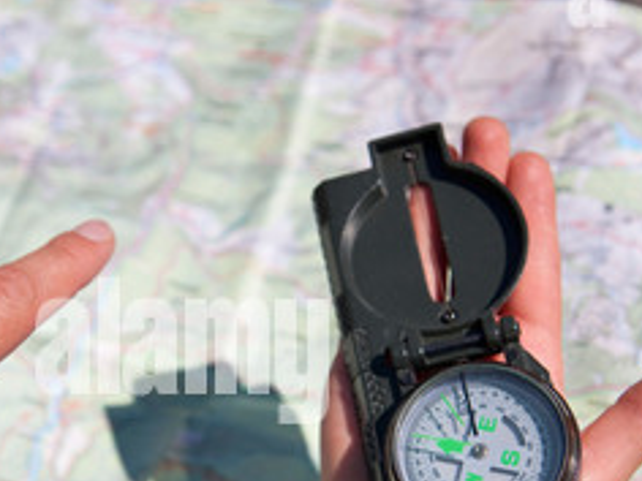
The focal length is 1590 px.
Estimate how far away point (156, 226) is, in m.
0.541
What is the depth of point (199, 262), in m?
0.535
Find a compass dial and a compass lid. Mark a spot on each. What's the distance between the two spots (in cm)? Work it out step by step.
Compass dial: pixel (482, 452), depth ≈ 40.7 cm
Compass lid: pixel (393, 237), depth ≈ 44.0 cm
Difference in the image plane ≈ 6.1 cm
Depth difference = 44.0 − 40.7 = 3.3 cm
Distance = √(difference in the image plane² + depth difference²) = √(6.1² + 3.3²) = 6.9 cm
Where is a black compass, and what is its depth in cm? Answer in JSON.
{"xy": [458, 398], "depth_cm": 41.2}
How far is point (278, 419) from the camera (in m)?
0.498
